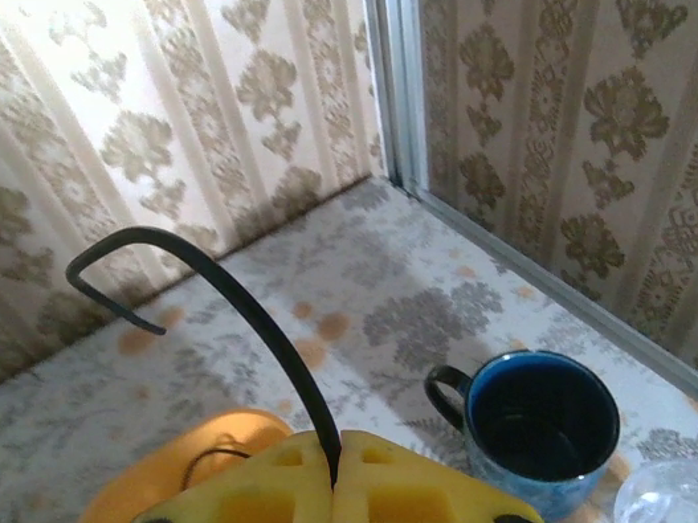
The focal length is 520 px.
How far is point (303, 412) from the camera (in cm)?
43.8
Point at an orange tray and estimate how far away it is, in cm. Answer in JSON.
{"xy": [146, 483], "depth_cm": 36.6}
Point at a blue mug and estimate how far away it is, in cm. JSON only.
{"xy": [538, 419], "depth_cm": 37.9}
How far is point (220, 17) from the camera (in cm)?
46.0
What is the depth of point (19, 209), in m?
0.454
